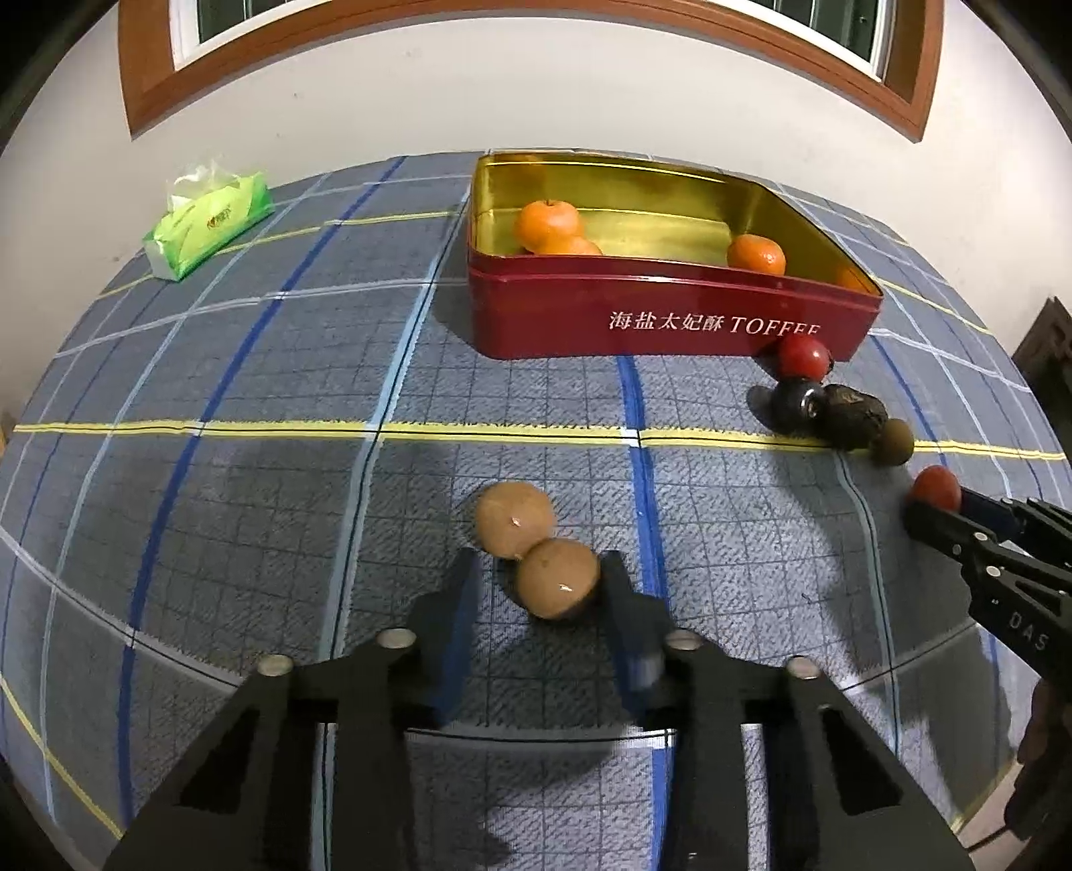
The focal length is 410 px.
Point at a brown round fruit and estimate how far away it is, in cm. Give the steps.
Position in the image: (558, 580)
Endpoints: (526, 609), (588, 547)
Size in pixels = √((588 − 526)² + (609 − 547)²) = 88 px
Real size ≈ 2.5 cm
Distance = focal length × real size ÷ size in pixels = 410 × 2.5 ÷ 88 = 11.6 cm
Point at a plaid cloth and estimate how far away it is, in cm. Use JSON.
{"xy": [269, 403], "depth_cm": 16.8}
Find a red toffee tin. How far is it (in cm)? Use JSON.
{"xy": [671, 315], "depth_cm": 17.1}
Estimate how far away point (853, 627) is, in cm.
11.5
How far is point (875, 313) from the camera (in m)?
0.170
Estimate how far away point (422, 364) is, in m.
0.182
